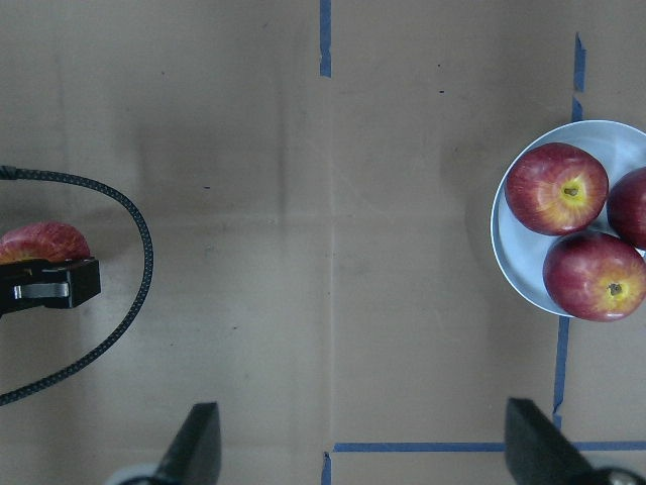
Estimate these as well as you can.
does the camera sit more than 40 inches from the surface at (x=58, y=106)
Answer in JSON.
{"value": false}
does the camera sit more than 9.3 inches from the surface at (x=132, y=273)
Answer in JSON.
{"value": true}
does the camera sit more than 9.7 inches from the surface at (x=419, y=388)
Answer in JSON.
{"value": true}
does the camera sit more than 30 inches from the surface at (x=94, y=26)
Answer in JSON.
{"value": false}
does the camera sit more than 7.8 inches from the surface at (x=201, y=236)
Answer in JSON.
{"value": true}
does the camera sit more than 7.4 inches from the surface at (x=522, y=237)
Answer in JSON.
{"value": true}
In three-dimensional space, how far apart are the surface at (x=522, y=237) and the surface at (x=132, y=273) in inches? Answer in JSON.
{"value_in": 15.0}
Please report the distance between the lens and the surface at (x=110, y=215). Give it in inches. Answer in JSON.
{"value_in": 17.8}
